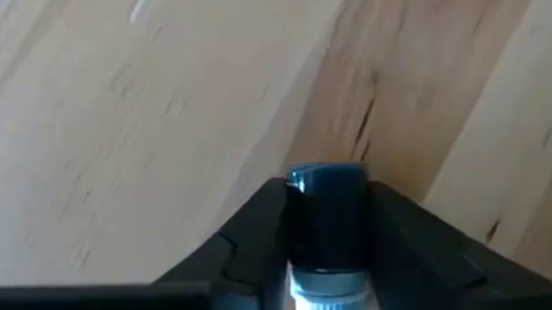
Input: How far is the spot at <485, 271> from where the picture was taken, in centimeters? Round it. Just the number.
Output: 6
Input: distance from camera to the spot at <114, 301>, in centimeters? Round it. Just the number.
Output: 4
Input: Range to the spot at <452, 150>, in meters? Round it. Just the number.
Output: 0.11
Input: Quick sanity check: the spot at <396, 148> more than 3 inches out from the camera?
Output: yes
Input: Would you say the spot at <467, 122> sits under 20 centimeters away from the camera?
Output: yes
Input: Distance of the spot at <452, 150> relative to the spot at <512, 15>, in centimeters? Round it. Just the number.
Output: 4
